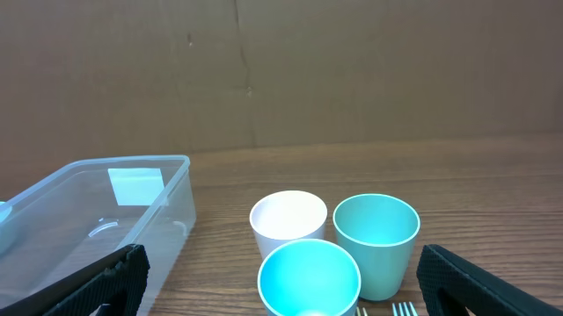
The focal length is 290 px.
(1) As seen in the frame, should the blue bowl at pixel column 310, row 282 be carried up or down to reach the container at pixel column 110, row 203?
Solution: up
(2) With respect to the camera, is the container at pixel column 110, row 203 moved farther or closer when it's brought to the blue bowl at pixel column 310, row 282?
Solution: closer
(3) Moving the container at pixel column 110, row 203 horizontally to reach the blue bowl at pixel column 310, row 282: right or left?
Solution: right
